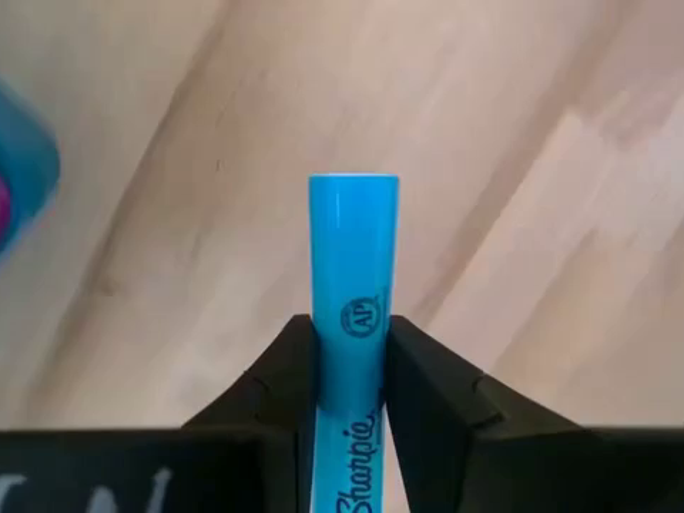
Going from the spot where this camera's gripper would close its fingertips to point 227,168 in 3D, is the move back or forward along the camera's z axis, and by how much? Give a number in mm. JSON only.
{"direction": "forward", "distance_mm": 58}

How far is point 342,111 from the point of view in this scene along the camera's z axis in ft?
0.57

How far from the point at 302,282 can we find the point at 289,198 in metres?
0.04

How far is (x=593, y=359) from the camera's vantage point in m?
0.25

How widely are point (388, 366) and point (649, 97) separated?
0.642 ft

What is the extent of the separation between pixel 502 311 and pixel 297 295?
0.10 m

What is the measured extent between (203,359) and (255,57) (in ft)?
0.39

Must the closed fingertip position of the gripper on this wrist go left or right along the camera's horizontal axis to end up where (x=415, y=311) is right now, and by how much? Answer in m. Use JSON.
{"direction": "right", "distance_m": 0.030}

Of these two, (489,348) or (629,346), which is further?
(629,346)

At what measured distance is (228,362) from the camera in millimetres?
191

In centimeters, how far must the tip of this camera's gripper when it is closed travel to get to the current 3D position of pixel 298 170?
8.7

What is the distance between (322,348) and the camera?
9.4 centimetres

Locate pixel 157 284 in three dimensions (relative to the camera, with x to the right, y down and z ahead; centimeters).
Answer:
(-7.1, 1.1, 17.3)

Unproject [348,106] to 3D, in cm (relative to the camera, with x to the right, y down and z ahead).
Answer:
(0.2, -5.7, 17.5)

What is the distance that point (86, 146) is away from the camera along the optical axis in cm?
15.2

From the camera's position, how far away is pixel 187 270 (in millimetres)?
174

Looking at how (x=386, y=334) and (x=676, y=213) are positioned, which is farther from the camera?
(x=676, y=213)

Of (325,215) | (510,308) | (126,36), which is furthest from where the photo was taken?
(510,308)

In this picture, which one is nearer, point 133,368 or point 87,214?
point 87,214

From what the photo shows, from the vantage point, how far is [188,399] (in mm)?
190

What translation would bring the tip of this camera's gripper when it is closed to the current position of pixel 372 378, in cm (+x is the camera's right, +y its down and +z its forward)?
(0.4, 0.4, -1.7)

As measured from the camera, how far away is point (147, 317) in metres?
0.17

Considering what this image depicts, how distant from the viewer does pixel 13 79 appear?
0.460 ft

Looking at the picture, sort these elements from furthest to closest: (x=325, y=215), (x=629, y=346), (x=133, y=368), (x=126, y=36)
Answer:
(x=629, y=346) → (x=133, y=368) → (x=126, y=36) → (x=325, y=215)

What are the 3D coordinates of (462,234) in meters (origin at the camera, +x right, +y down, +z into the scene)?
(0.052, -0.010, 0.205)

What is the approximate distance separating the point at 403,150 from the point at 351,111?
0.088ft

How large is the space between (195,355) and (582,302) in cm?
18.6
